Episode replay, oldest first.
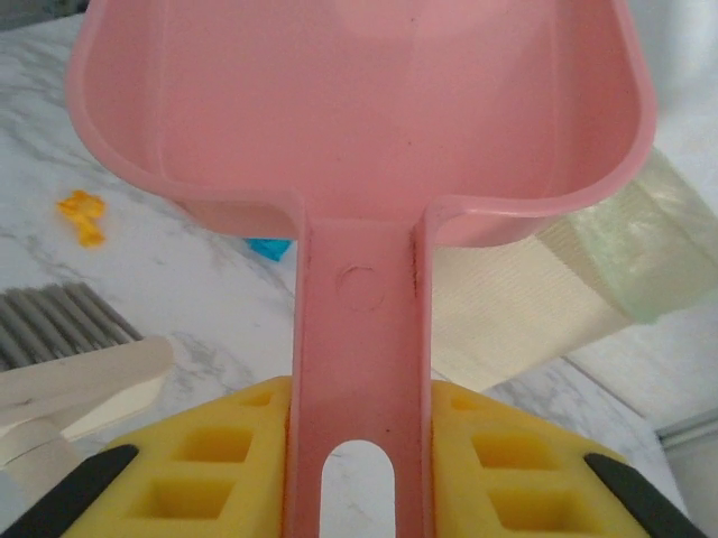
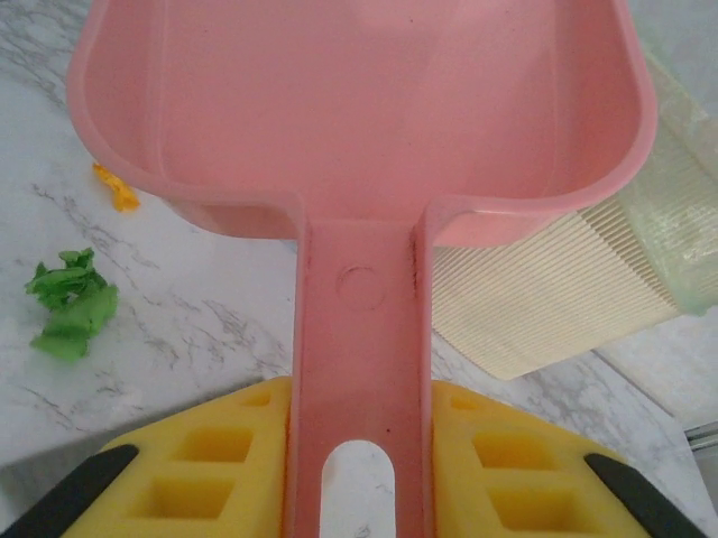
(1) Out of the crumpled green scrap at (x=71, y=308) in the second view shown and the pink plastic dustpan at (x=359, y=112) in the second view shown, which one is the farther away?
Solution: the crumpled green scrap
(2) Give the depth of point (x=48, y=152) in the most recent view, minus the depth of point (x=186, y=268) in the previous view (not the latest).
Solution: -6.2 cm
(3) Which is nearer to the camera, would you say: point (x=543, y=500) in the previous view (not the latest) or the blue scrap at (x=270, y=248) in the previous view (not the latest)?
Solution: point (x=543, y=500) in the previous view (not the latest)
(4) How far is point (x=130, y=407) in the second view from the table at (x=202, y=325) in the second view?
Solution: 7.6 cm
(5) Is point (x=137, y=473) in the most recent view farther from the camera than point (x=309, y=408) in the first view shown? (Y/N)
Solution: N
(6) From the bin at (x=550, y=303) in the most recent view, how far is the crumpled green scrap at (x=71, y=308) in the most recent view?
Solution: 38.5 cm
